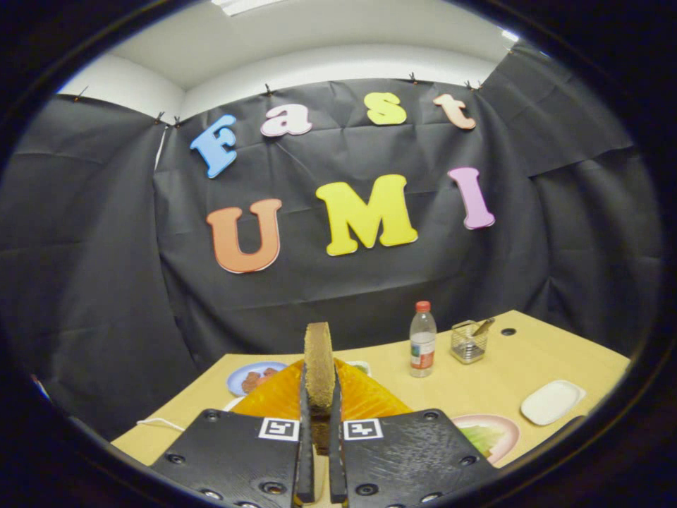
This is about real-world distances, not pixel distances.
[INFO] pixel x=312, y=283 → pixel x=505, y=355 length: 71.5 centimetres
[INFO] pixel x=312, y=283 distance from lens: 83.0 centimetres
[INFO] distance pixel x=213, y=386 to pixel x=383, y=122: 131.9 centimetres
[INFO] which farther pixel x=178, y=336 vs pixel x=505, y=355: Pixel x=178, y=336
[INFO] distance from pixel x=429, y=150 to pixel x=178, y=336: 142.6 centimetres
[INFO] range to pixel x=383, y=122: 84.0 centimetres
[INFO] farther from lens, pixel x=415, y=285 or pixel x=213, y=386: Pixel x=415, y=285
